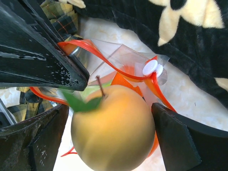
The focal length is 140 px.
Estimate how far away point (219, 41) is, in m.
0.211
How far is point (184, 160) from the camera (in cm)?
8.6
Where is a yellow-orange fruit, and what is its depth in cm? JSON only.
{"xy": [114, 135], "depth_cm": 10.5}
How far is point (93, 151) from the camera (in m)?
0.106
